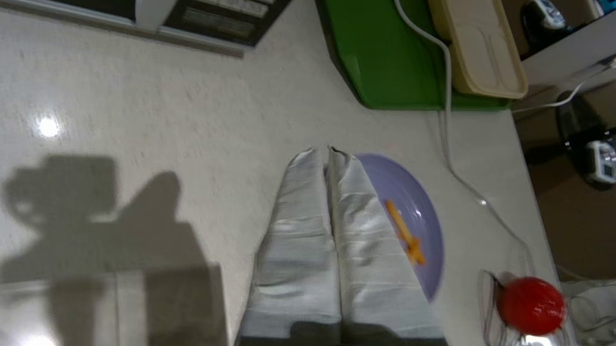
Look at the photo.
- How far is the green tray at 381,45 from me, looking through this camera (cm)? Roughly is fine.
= 56
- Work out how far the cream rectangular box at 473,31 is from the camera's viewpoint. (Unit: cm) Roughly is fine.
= 65
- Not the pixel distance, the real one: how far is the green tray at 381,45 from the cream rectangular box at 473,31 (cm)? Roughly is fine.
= 19
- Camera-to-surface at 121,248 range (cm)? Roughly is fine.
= 31
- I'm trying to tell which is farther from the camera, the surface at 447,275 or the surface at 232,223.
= surface at 447,275
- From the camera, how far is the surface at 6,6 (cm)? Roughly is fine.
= 31
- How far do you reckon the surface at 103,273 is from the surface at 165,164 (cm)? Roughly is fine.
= 11
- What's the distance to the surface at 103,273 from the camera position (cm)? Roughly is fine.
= 30
